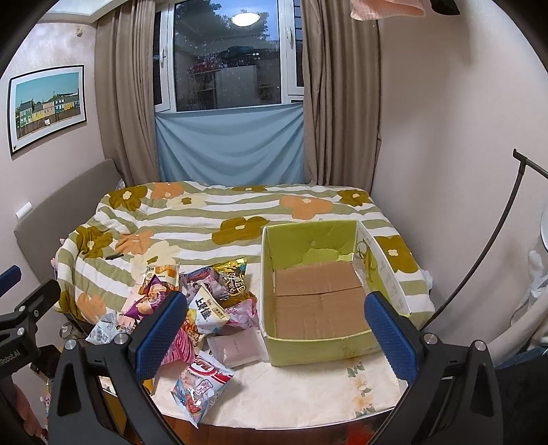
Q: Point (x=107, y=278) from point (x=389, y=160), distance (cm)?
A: I'd say 161.9 cm.
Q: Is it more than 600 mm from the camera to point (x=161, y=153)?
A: Yes.
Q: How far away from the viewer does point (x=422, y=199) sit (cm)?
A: The camera is 82.3 cm from point (x=422, y=199).
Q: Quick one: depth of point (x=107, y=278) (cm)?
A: Depth: 69.0 cm.
